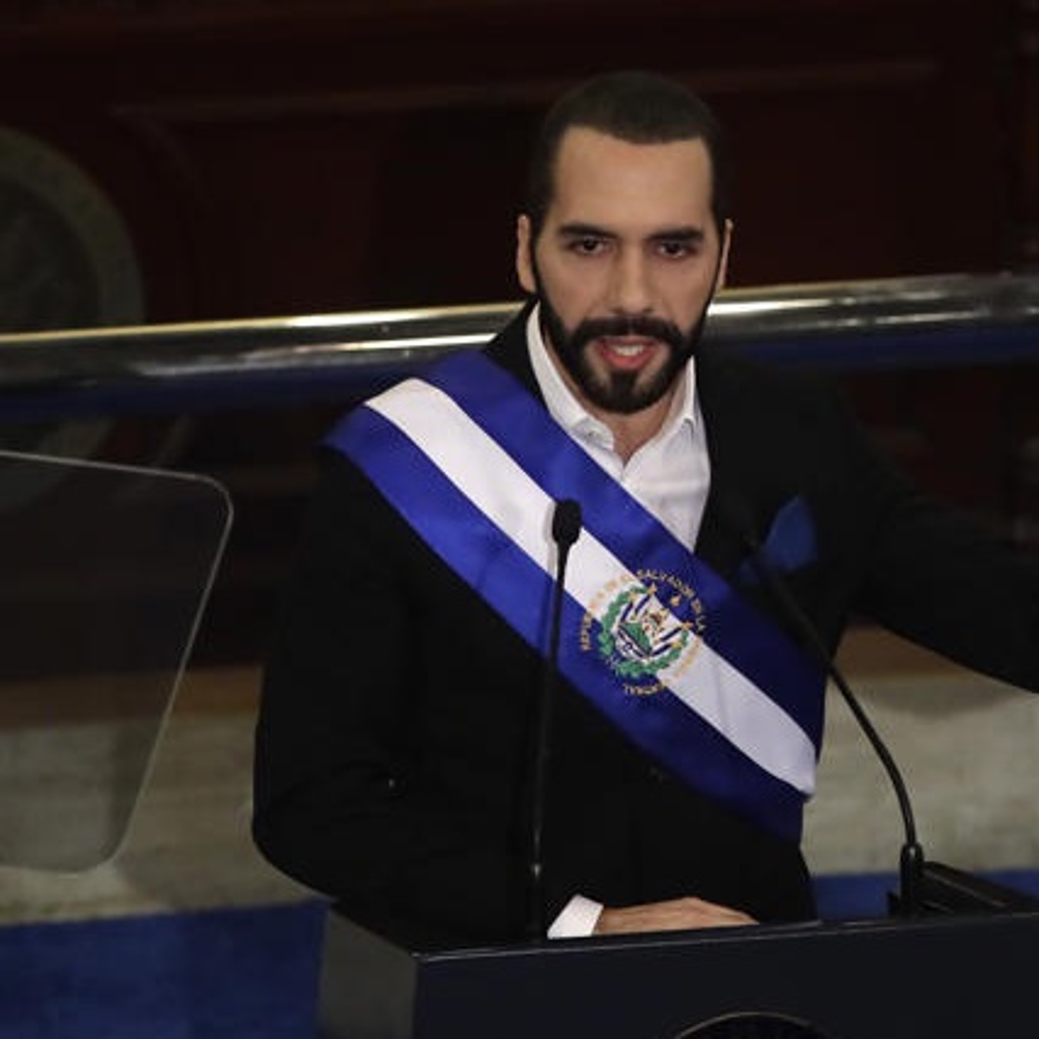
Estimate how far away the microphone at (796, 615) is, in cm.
764.7
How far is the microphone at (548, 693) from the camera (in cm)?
754.4
